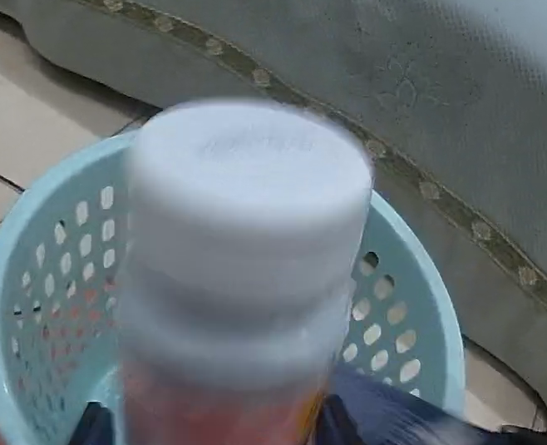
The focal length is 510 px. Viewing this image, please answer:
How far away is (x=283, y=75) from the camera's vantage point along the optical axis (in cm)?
60.4

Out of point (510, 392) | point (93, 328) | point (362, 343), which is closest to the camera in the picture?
point (362, 343)

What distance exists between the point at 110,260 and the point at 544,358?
1.957 ft

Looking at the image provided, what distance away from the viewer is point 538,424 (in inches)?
26.47

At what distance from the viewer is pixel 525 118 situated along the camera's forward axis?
19.02 inches

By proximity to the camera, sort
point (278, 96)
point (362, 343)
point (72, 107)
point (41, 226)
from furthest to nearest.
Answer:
point (72, 107), point (278, 96), point (362, 343), point (41, 226)

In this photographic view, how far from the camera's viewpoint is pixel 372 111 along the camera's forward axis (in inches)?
22.72

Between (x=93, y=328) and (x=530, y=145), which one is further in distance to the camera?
(x=530, y=145)

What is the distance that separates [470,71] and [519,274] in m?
0.261

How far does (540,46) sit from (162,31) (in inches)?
18.55

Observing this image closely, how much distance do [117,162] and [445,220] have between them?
1.436 feet

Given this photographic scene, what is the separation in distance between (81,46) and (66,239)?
54.2cm

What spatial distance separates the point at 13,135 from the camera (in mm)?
713

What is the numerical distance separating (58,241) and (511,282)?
540 mm

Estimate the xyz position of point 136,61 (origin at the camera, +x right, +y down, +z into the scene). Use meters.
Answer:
(-0.193, -0.240, 0.706)

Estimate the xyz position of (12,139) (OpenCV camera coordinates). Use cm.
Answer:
(-39.4, -13.8, 70.9)

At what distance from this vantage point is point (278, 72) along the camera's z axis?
1.990 feet

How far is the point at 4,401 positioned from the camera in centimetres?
18.7

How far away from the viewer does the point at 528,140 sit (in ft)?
1.623

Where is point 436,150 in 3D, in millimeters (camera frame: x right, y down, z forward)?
(187, -85, 565)

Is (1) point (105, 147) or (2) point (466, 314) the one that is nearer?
(1) point (105, 147)

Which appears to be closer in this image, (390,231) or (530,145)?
(390,231)

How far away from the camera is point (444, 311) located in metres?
0.298
